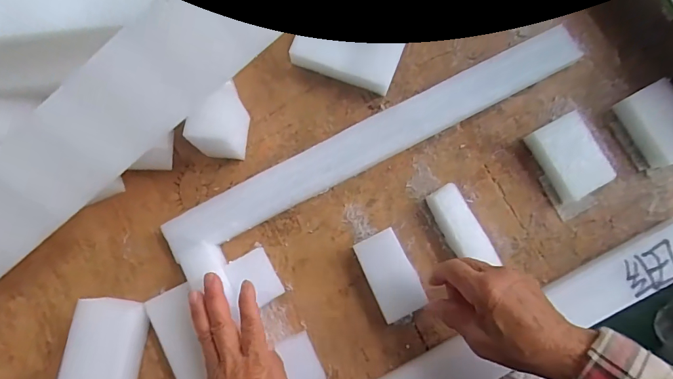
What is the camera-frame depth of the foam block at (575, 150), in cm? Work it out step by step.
Edge pixels: (549, 123), (592, 191)
Real size across the view: about 8.6 cm
Size in pixels = sqrt((592 - 549)^2 + (191 - 123)^2) = 80 px
Focal length: about 410 px
Depth = focal length * real size / size in pixels = 410 * 8.6 / 80 = 44.1 cm
